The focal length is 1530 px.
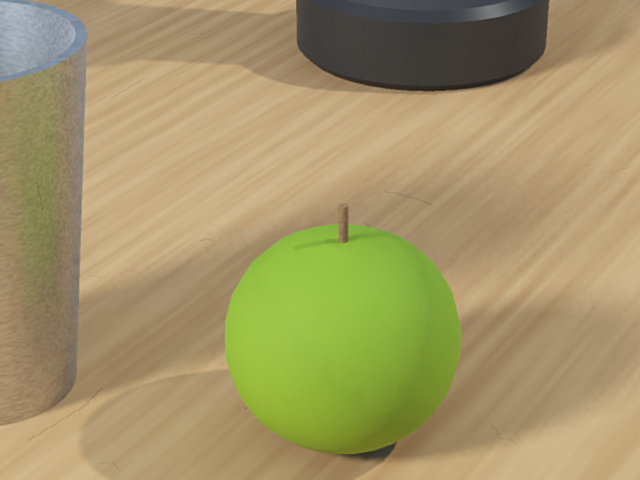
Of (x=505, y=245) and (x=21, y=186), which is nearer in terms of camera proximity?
(x=21, y=186)

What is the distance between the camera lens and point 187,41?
687mm

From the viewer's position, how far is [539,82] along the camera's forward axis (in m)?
0.64

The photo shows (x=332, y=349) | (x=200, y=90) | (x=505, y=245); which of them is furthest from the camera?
(x=200, y=90)

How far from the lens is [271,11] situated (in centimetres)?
72.4

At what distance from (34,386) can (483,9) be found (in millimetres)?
284

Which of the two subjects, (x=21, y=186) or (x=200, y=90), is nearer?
(x=21, y=186)

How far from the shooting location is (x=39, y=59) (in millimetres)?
419

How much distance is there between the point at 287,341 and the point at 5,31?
122 millimetres

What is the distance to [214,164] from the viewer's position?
57.0cm

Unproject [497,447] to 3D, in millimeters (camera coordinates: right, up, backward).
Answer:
(47, -55, -409)

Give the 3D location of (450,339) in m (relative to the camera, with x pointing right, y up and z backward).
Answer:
(0.033, -0.025, -0.389)

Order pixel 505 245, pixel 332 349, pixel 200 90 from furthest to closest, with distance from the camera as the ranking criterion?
pixel 200 90 → pixel 505 245 → pixel 332 349

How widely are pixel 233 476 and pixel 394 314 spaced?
63mm

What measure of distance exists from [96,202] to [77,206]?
0.441 ft

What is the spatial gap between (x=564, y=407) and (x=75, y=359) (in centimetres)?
13.8

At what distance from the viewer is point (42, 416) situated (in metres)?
0.42

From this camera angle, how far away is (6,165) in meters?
0.38

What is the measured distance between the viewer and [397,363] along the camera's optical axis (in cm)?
37.6

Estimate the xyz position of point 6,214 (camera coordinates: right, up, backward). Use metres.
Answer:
(-0.079, 0.006, -0.384)

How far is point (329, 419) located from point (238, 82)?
0.29 meters

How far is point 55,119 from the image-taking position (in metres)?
0.38

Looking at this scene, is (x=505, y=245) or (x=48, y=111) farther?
(x=505, y=245)
